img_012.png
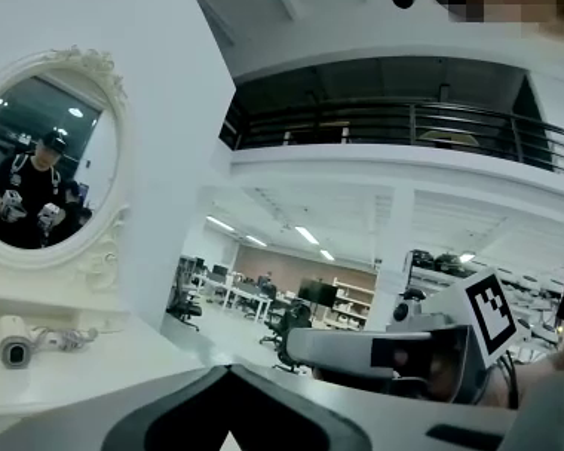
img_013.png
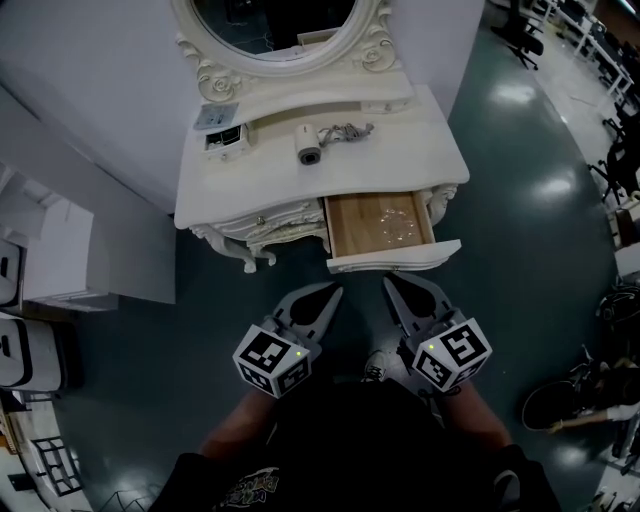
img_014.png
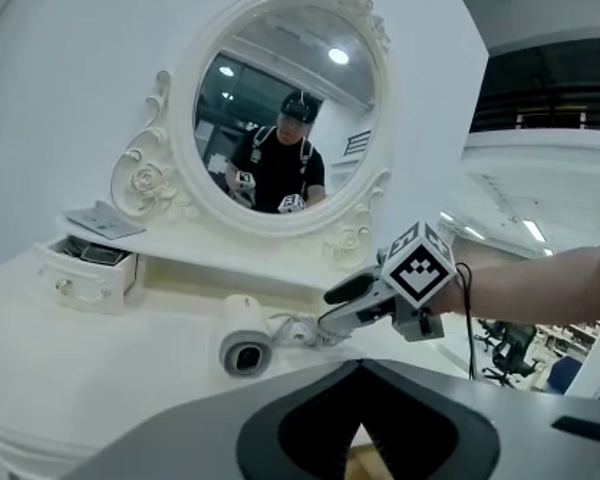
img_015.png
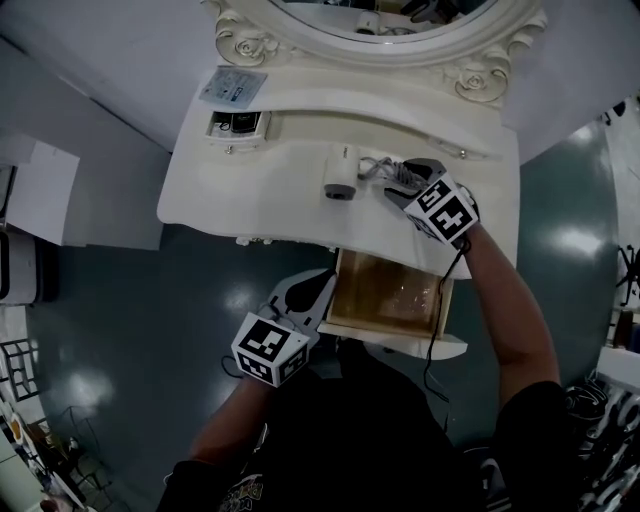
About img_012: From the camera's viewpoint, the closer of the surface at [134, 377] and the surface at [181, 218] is the surface at [134, 377].
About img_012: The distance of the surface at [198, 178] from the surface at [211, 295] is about 4341 mm.
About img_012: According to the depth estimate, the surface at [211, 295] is 4757 mm from the camera.
